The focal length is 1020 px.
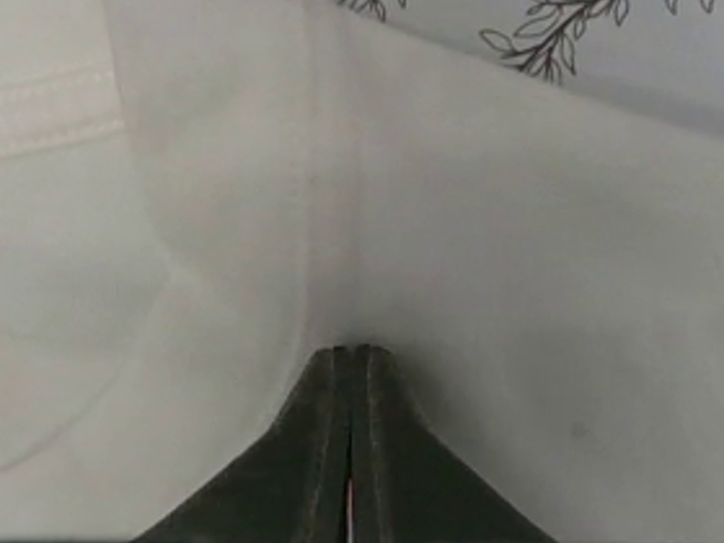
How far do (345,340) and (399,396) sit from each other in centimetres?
3.1

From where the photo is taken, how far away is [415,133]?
0.143 m

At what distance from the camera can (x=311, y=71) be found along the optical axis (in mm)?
143

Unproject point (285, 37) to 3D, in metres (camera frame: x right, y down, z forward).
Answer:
(-0.011, -0.033, 0.143)

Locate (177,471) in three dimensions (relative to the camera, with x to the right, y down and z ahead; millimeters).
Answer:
(-29, 32, 163)

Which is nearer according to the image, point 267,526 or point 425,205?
point 267,526

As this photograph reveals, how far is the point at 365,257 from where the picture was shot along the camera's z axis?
0.148 metres

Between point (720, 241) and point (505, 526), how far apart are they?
0.228 ft

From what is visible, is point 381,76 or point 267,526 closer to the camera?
point 267,526

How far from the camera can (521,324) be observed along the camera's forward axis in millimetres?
145

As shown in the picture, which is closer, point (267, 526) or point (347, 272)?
point (267, 526)

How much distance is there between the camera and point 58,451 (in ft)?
0.550

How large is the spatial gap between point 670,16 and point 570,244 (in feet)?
0.110

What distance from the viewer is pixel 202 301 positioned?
15.6cm

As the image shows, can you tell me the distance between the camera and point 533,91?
138 millimetres

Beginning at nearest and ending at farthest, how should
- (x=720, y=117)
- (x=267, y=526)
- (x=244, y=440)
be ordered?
(x=267, y=526) < (x=720, y=117) < (x=244, y=440)

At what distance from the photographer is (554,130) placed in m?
0.138

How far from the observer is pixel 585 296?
0.467 feet

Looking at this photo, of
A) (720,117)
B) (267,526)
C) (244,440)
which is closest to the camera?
(267,526)

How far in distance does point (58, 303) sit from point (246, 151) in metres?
0.042

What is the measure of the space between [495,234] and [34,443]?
0.084 meters

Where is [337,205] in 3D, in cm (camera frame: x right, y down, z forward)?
(-0.4, -1.0, 14.6)
